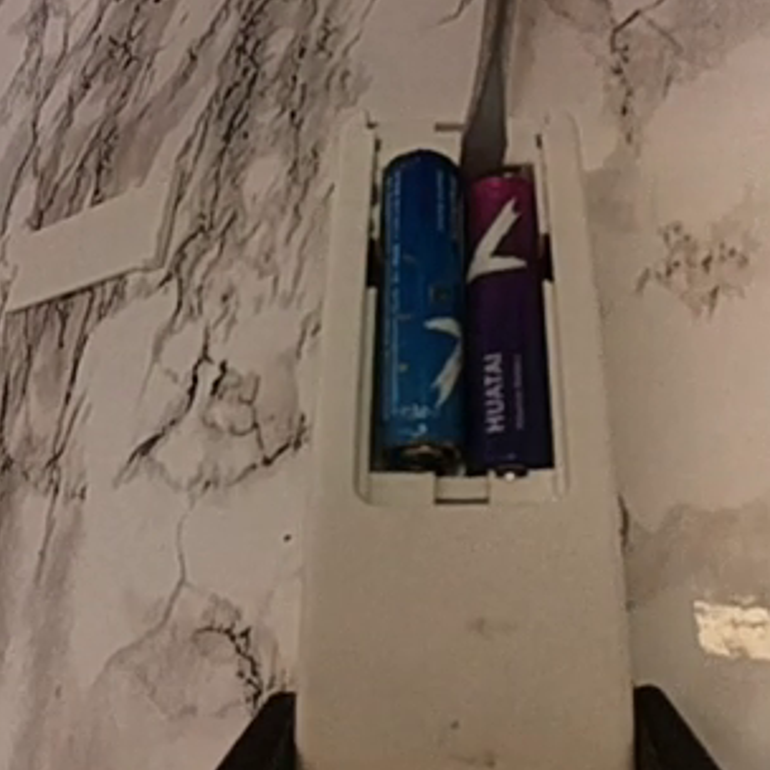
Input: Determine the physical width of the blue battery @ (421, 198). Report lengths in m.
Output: around 0.010 metres
